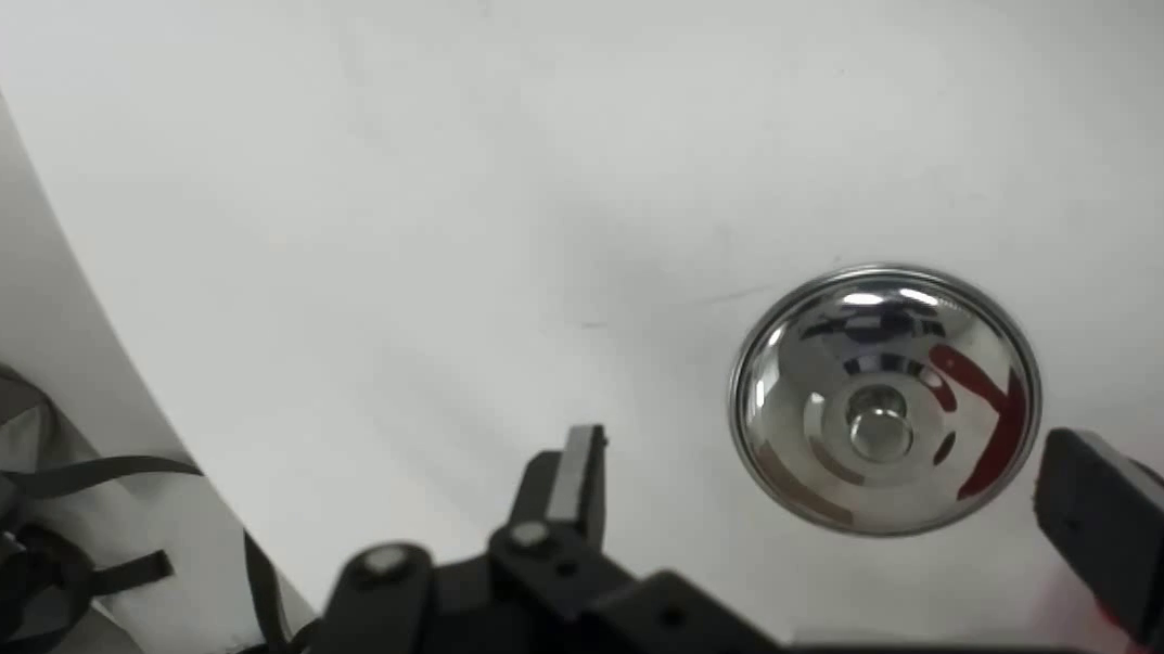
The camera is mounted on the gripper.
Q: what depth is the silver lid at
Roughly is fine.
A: 9 in.
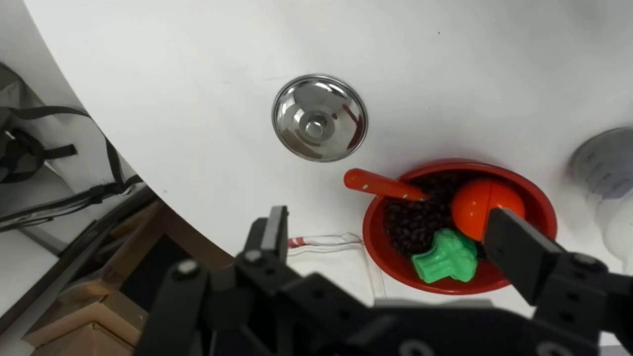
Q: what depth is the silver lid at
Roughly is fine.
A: 13 in.
